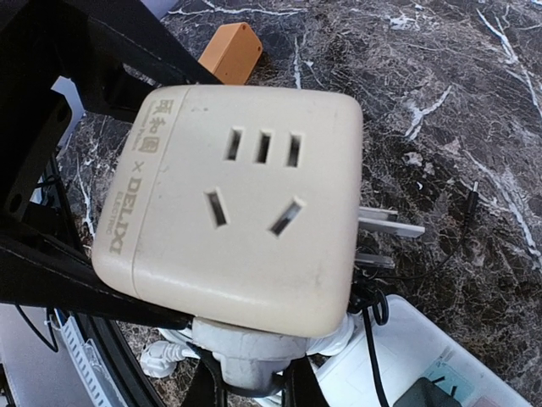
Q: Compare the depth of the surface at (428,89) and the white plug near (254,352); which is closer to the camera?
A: white plug near (254,352)
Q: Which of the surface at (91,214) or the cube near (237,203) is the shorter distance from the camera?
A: cube near (237,203)
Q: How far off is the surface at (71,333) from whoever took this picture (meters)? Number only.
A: 0.320
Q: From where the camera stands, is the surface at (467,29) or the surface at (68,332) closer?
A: surface at (467,29)
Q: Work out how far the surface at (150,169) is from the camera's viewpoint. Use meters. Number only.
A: 0.060
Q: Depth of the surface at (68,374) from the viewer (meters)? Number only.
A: 0.311
